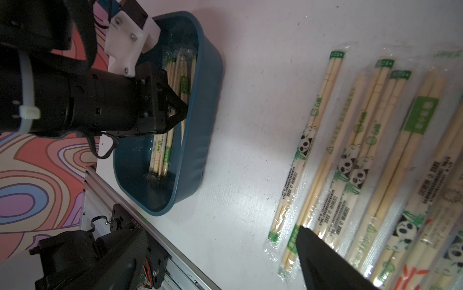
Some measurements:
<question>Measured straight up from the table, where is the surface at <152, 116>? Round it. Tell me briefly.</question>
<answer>It's 9 cm up.</answer>
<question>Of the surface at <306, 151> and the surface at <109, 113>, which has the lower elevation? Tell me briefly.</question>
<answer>It's the surface at <306, 151>.</answer>
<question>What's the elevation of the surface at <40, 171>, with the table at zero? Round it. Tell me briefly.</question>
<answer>It's 10 cm up.</answer>
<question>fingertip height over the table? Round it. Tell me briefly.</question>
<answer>I'd estimate 11 cm.</answer>
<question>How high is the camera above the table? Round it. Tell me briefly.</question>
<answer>It's 20 cm up.</answer>
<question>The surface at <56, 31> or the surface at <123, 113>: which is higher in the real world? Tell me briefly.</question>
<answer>The surface at <56, 31> is higher.</answer>
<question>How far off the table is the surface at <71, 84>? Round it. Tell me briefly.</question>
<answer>Its height is 15 cm.</answer>
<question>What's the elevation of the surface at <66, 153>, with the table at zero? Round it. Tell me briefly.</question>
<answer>It's 5 cm up.</answer>
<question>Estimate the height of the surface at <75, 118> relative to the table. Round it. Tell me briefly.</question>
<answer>Its height is 15 cm.</answer>
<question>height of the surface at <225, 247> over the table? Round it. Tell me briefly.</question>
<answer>It's 0 cm up.</answer>
